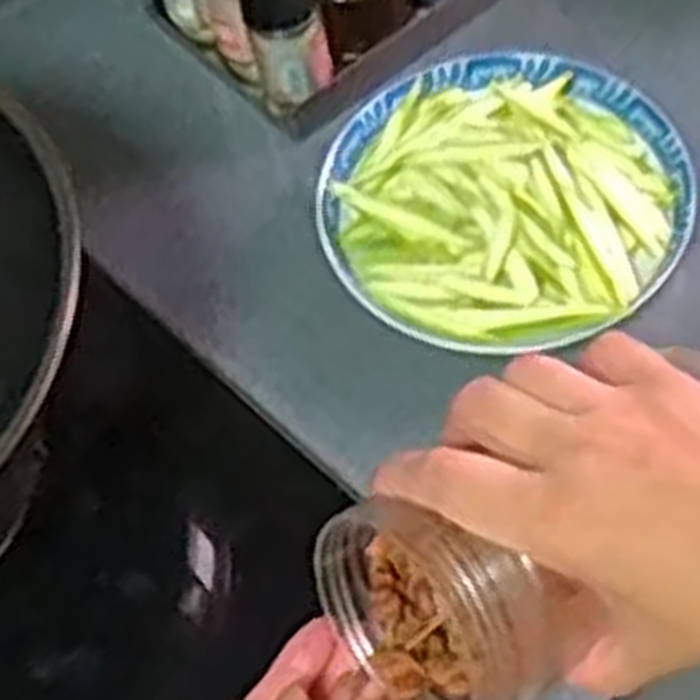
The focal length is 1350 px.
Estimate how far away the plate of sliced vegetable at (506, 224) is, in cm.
75.2
